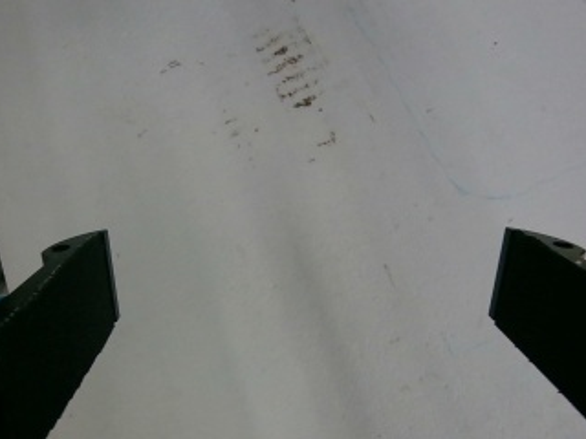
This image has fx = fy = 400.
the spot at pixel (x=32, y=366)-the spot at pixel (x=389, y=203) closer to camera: spot at pixel (x=32, y=366)
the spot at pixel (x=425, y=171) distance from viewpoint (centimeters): 26.9
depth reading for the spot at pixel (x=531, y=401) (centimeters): 23.7
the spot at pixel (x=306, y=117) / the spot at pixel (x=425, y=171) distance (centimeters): 8.7
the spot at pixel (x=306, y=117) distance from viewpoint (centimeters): 27.9
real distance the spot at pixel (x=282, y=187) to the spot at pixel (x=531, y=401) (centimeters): 19.2
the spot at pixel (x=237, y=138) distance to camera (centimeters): 27.5
